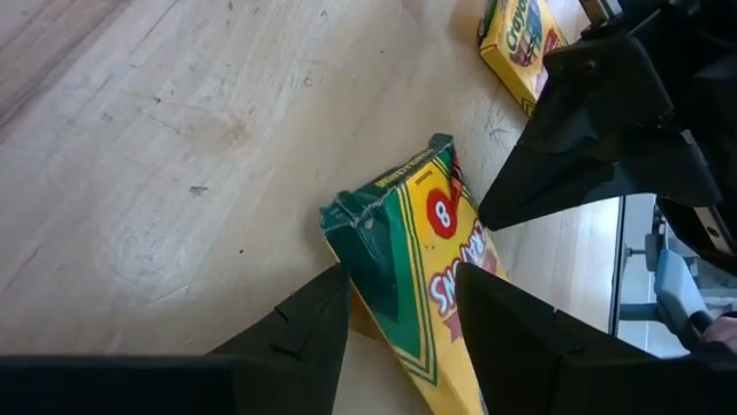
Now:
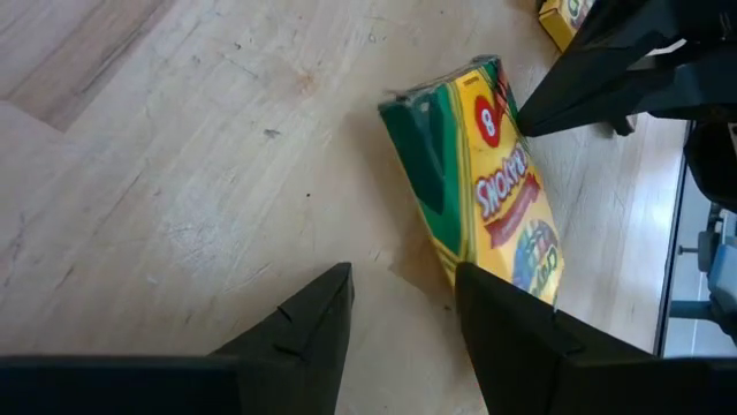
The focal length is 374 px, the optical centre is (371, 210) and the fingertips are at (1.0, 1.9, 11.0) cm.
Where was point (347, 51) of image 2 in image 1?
[281, 97]
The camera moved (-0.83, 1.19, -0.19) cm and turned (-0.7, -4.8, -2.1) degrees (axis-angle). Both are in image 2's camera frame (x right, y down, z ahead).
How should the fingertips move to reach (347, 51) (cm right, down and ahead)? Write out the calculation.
Match in image 1: (281, 97)
Lens distortion: small
With the camera's turn undone = (281, 97) rotated by (0.7, 4.8, 2.1) degrees = (317, 91)
Shift in y = 91 − 51 = 40 px
Pixels from centre = 91 − 210 = -119 px
Depth = (focal length × move down − pixels from centre × move ahead) ÷ shift = (374 × 1.19 − (-119) × (-0.19)) ÷ 40 = (445.06 − 22.61) ÷ 40 = 422.45 ÷ 40 = 10.6 cm
Right of the camera = (x − centre x) × depth ÷ focal length = (347 − 371) × 10.6 ÷ 374 = -0.7 cm
Down from the camera = (y − centre y) × depth ÷ focal length = (51 − 210) × 10.6 ÷ 374 = -4.5 cm
From the fingertips = (right, down, depth) − fingertips = (-0.7, -4.5, 10.6) − (1.0, 1.9, 11.0) = (-1.7, -6.4, -0.4) cm
Would the fingertips close on that exact spot? no
